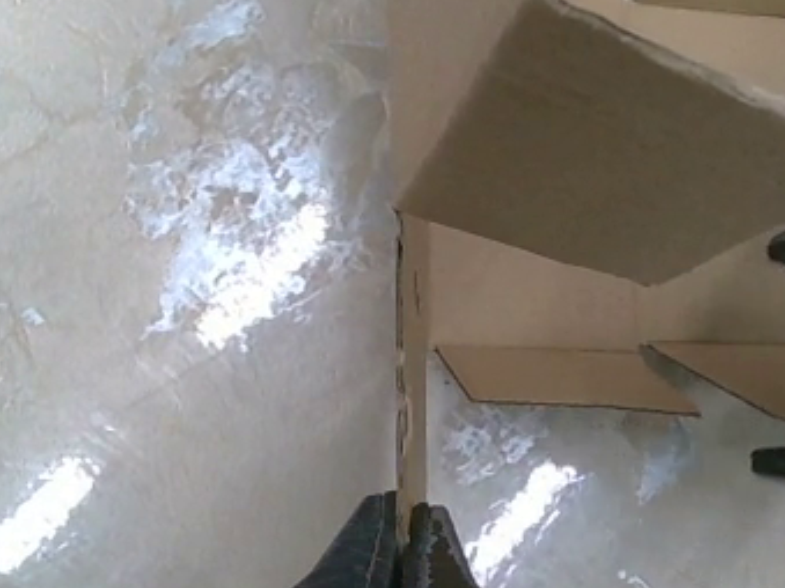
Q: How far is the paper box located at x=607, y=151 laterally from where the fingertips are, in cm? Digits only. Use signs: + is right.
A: +2.5
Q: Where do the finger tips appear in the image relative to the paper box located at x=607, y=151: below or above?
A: below
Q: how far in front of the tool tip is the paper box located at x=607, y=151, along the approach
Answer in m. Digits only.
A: 0.005
